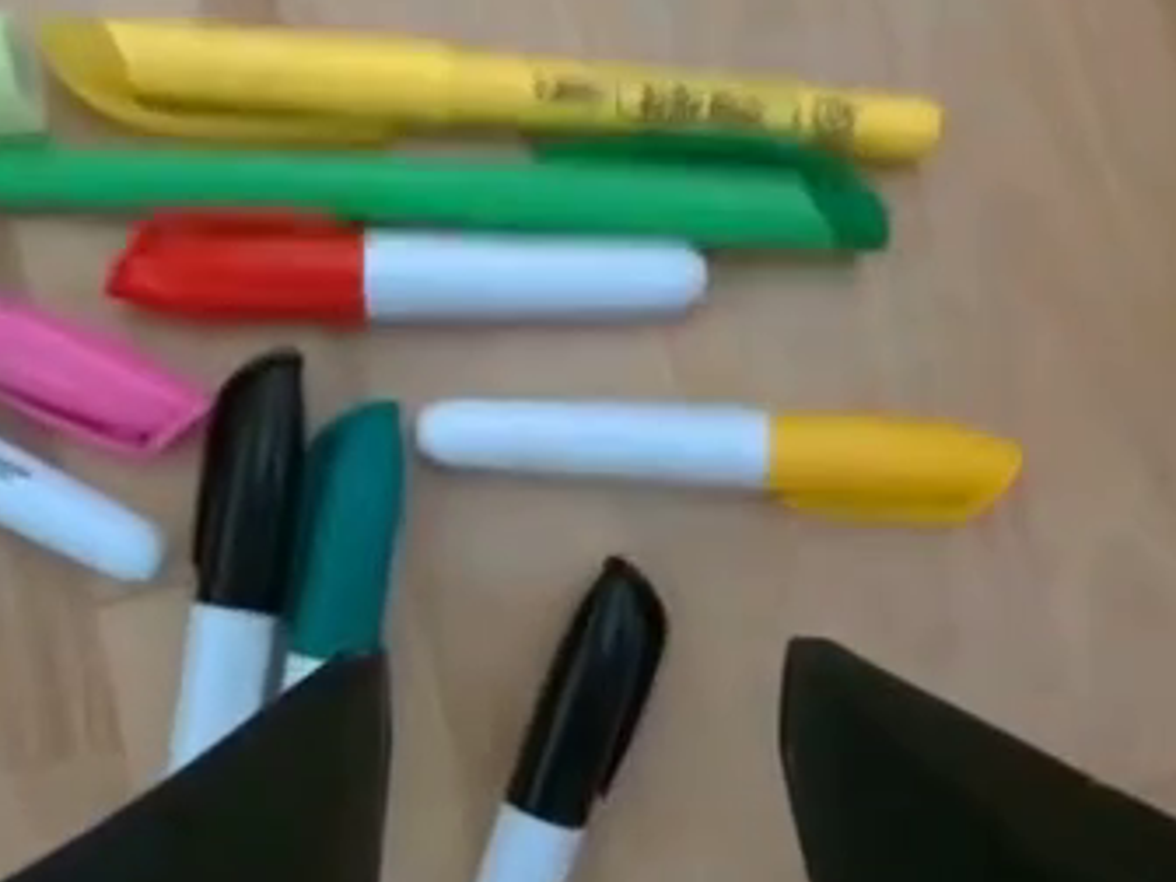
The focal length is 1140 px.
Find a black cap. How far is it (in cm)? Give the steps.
Location: (596, 684)
Edge pixels: (545, 816), (641, 576)
Apparent span = √((641 − 545)² + (816 − 576)²) = 258 px
Physical span ≈ 3.6 cm
Distance = focal length × physical span ÷ apparent span = 1140 × 3.6 ÷ 258 = 15.9 cm
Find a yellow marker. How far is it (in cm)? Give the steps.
Location: (218, 82)
Edge pixels: (54, 69), (937, 136)
Apparent span = √((937 − 54)² + (136 − 69)²) = 886 px
Physical span ≈ 13.2 cm
Distance = focal length × physical span ÷ apparent span = 1140 × 13.2 ÷ 886 = 17.0 cm
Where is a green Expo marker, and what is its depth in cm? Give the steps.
Location: (358, 453)
Edge pixels: (301, 540), (394, 553)
Apparent span = √((394 − 301)² + (553 − 540)²) = 94 px
Physical span ≈ 1.3 cm
Distance = focal length × physical span ÷ apparent span = 1140 × 1.3 ÷ 94 = 15.8 cm
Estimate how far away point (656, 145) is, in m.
0.171
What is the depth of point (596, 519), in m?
0.173
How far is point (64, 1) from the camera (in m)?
0.180
